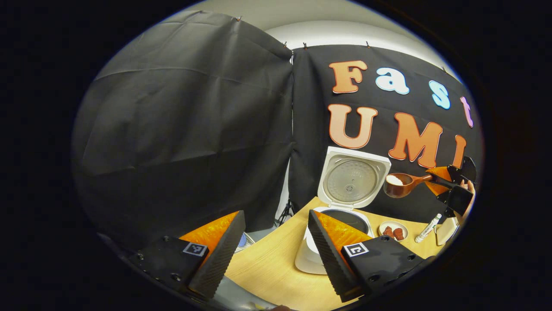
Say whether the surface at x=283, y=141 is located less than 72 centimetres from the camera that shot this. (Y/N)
N.

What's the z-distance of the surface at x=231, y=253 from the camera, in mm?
88 millimetres.

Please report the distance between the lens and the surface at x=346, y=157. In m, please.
0.413 metres.

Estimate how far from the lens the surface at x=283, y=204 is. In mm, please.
1368 millimetres.

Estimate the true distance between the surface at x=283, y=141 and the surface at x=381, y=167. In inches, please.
30.6 inches.

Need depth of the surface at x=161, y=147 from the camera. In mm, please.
365 millimetres.

